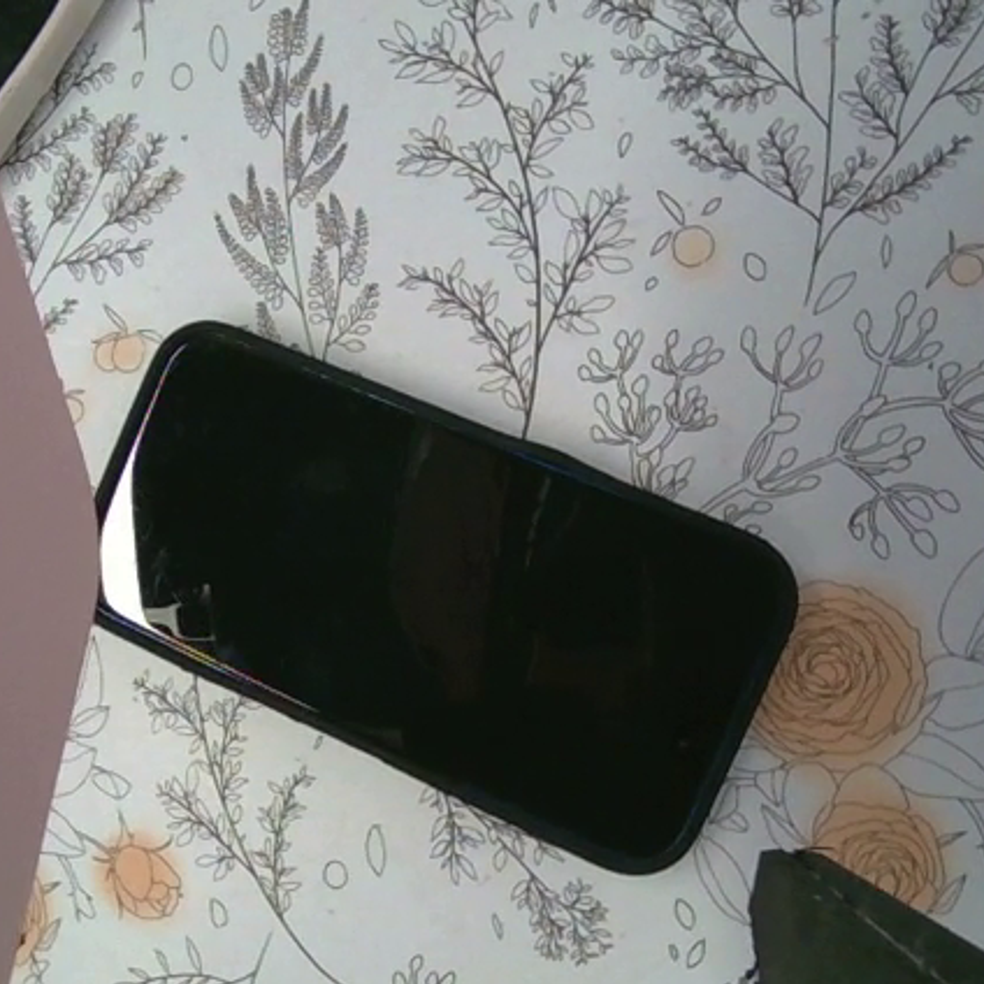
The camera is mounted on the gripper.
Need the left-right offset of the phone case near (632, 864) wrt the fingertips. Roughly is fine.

5 cm to the right.

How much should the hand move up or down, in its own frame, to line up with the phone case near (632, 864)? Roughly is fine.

7 cm down.

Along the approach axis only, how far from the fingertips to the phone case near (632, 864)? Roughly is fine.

About 9 cm.

